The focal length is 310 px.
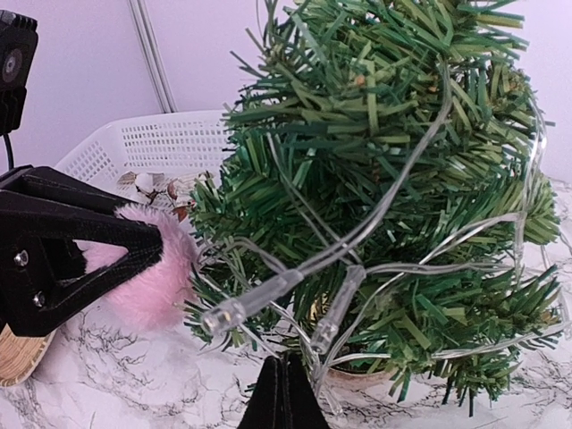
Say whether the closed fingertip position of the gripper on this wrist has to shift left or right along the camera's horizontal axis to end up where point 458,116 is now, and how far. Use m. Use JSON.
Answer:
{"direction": "right", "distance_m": 0.058}

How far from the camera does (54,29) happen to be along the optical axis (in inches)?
17.51

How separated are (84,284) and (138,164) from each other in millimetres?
489

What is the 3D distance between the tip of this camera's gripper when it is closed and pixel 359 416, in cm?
18.7

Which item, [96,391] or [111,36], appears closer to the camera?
[96,391]

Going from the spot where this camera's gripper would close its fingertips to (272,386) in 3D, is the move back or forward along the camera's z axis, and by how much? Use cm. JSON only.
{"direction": "back", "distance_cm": 2.1}

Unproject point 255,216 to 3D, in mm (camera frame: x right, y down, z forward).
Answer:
(-9, 2, 125)

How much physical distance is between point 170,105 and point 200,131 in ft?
1.213

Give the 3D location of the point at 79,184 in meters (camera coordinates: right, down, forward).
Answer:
(-0.099, -0.014, 0.132)

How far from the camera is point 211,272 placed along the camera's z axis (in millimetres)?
139

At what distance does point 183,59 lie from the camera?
646 mm

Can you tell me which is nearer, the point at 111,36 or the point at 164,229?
the point at 164,229

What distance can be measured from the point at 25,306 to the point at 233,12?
0.593 meters

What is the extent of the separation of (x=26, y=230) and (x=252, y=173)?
9.4 cm

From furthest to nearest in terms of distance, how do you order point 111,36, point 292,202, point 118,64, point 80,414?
1. point 118,64
2. point 111,36
3. point 80,414
4. point 292,202

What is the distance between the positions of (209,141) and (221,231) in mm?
378

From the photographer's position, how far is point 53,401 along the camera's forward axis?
0.240 meters

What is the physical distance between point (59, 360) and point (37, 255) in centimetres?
29.3

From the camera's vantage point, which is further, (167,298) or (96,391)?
(96,391)

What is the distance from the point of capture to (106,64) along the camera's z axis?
591 millimetres

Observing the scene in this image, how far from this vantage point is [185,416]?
0.765 feet

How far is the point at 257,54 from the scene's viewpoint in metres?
0.553

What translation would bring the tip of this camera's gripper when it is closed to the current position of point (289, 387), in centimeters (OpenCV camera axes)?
(0.2, -0.5, -2.1)

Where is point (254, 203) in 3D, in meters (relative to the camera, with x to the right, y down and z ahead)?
(-0.009, -0.003, 0.122)

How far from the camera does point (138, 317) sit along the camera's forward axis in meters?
0.124

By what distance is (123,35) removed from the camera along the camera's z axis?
0.602 metres

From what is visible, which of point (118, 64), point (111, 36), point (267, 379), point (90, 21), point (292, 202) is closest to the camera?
point (267, 379)
